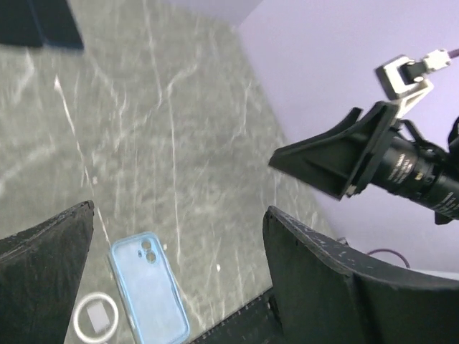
Q1. How far forward of the tool tip is the phone at x=158, y=320, along the tool axis? Roughly is fine. Say it as you would aloud.
A1. three centimetres

Q2. Relative to my gripper, is the phone at x=158, y=320 on the left or the right?
A2. left

